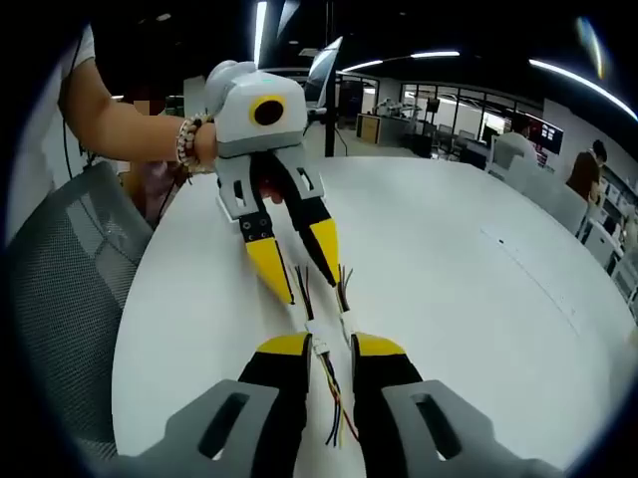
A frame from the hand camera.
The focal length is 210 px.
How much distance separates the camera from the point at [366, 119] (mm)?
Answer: 4428
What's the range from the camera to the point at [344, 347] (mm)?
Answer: 160
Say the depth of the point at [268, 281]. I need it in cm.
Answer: 13.8
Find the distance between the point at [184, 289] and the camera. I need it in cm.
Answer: 19.6
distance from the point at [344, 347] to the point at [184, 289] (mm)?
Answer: 182
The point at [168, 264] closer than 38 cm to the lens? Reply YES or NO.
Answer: YES
